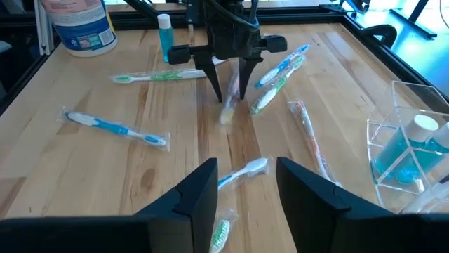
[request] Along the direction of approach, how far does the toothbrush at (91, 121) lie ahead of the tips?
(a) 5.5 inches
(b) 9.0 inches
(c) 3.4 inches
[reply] (b) 9.0 inches
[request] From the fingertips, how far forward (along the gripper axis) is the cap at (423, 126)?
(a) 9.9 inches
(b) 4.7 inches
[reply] (b) 4.7 inches
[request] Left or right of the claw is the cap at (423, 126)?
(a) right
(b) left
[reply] (a) right
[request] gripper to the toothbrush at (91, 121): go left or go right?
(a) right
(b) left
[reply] (b) left
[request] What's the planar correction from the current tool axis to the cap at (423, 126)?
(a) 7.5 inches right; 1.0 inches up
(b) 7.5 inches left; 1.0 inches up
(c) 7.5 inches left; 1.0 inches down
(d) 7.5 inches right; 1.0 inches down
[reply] (d) 7.5 inches right; 1.0 inches down
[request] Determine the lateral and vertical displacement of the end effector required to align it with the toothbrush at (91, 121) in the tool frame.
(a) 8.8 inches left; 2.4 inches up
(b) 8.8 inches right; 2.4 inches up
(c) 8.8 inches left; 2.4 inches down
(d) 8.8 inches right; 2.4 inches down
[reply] (c) 8.8 inches left; 2.4 inches down
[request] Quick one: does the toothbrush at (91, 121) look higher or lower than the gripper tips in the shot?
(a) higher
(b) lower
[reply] (a) higher
